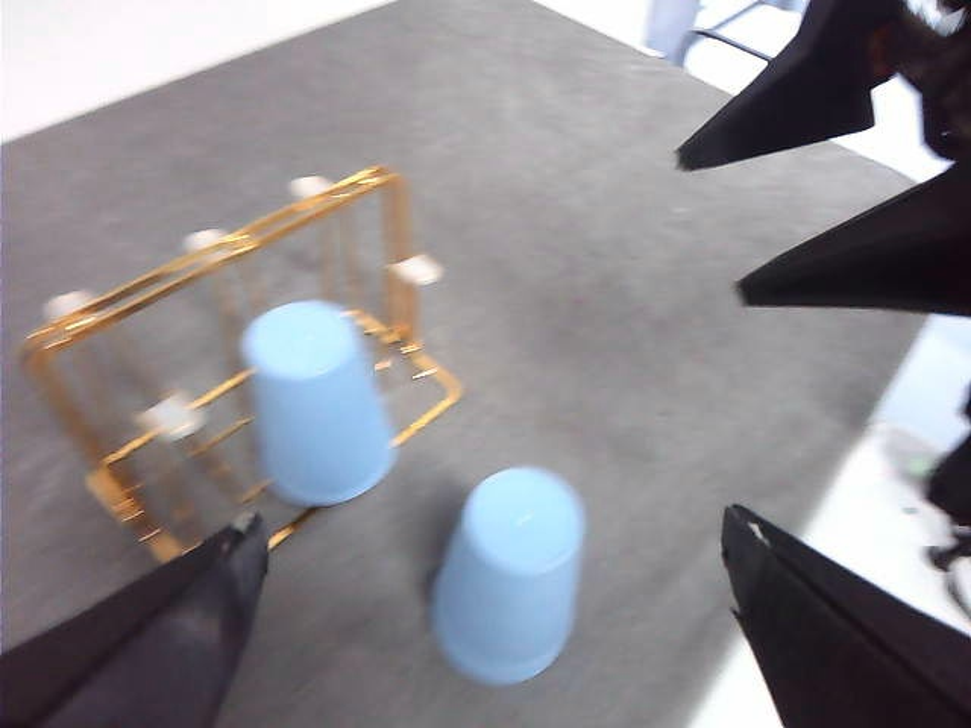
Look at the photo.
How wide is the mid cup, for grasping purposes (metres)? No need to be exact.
I'd say 0.07 m.
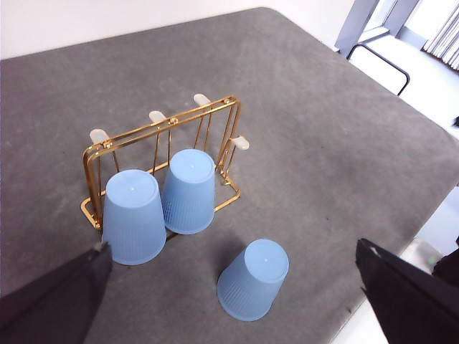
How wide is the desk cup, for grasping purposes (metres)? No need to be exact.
I'd say 0.08 m.
